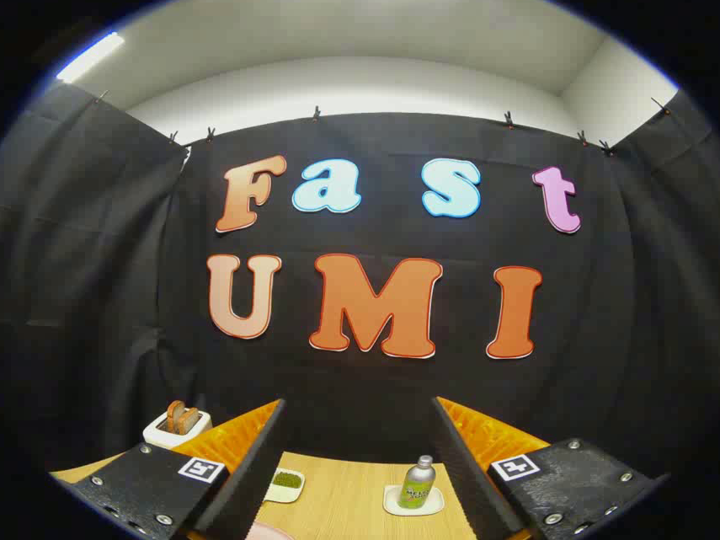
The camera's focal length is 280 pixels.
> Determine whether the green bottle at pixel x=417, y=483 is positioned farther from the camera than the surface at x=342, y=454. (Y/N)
N
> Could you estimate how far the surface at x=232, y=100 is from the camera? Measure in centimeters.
109.5 cm
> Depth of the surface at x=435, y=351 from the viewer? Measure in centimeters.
68.6 cm
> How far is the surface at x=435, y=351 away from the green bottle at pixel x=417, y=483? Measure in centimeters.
40.2 cm
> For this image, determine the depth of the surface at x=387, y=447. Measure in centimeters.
66.1 cm
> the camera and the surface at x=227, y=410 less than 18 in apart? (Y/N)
N
